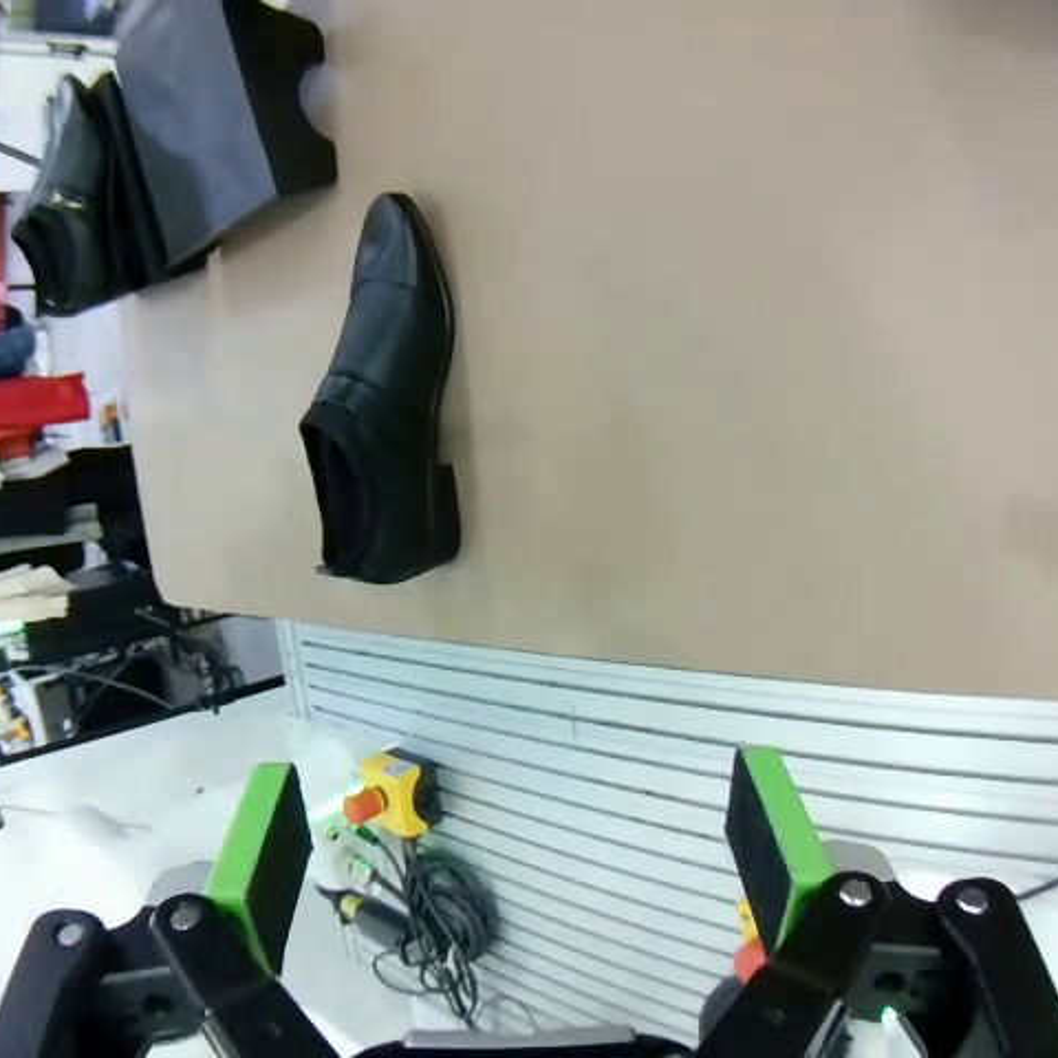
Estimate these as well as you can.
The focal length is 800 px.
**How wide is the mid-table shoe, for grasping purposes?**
Approximately 8.8 centimetres.

